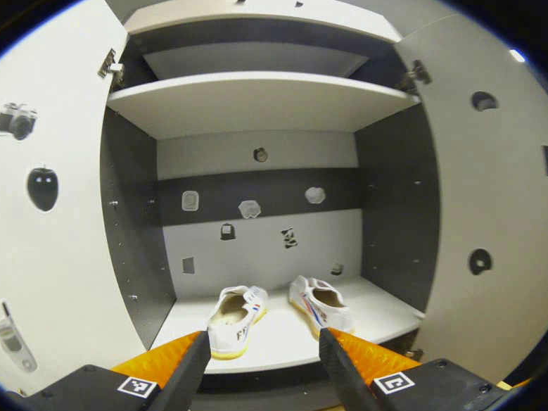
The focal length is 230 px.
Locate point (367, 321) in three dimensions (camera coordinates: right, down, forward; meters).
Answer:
(0.173, 0.229, 0.326)

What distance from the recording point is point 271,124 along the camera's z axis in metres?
0.474

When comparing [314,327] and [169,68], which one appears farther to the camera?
[169,68]

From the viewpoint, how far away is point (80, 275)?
0.151 metres

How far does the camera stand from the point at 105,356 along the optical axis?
5.35 inches

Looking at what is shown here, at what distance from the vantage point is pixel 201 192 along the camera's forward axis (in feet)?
1.594

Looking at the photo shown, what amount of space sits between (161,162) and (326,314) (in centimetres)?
48.9

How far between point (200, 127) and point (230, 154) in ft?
0.324

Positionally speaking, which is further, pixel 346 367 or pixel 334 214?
pixel 334 214

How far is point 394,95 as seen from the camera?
294 mm

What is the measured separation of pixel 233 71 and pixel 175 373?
610 millimetres

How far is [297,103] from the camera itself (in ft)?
1.179

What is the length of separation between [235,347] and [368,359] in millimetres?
250

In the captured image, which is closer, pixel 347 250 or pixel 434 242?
pixel 434 242

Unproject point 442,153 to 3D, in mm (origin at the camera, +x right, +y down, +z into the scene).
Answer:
(248, -94, 253)

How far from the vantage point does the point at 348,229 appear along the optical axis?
1.766ft

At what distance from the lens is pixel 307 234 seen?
1.720ft
